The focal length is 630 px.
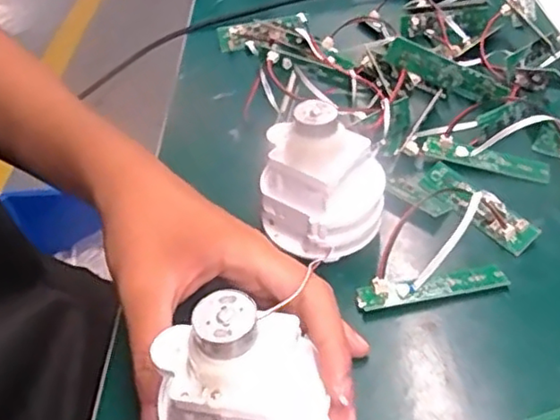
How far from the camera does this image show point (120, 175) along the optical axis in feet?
1.086

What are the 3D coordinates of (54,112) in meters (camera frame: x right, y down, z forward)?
(-0.124, -0.055, 0.355)

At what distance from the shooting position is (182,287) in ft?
0.976

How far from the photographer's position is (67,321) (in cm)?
34.8

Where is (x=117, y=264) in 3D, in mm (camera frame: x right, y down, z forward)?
(-76, 25, 308)

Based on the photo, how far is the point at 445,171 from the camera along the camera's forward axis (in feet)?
1.344

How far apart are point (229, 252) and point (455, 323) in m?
0.127

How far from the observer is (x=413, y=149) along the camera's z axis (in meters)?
0.429

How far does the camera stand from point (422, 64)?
456 mm

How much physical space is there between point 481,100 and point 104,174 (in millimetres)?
287

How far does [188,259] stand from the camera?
300 millimetres

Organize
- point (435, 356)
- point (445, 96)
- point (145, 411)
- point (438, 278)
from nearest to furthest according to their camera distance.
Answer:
point (145, 411) → point (435, 356) → point (438, 278) → point (445, 96)

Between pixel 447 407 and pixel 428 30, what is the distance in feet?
1.186

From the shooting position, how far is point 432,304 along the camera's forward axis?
1.123ft

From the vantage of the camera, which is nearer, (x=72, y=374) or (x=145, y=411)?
(x=145, y=411)

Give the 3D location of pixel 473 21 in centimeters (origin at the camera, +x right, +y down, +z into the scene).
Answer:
(17.8, -17.3, 55.2)

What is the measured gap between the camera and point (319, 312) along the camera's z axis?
277 millimetres

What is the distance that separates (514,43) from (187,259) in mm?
391

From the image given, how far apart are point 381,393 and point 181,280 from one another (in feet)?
0.362

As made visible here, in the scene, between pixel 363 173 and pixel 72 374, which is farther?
pixel 363 173

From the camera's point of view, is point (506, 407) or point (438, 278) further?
point (438, 278)

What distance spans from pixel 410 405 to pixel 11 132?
0.858 ft

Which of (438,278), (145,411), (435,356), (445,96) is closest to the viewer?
(145,411)
